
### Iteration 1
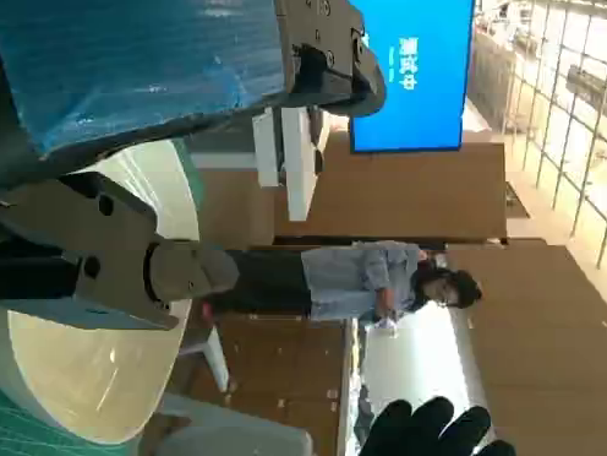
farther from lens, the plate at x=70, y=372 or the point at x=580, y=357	The point at x=580, y=357
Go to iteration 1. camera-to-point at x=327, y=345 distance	2.66 metres
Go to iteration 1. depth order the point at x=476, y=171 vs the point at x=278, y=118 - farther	The point at x=476, y=171

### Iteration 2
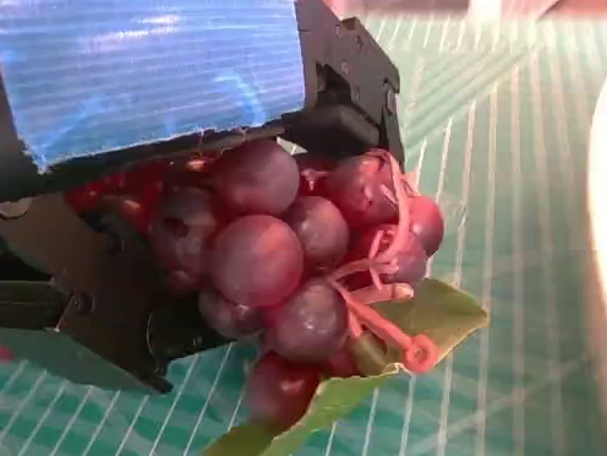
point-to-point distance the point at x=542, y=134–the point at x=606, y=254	0.15 metres
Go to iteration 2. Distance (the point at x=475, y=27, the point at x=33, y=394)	0.32 metres
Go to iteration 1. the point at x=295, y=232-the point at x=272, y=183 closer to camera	The point at x=272, y=183
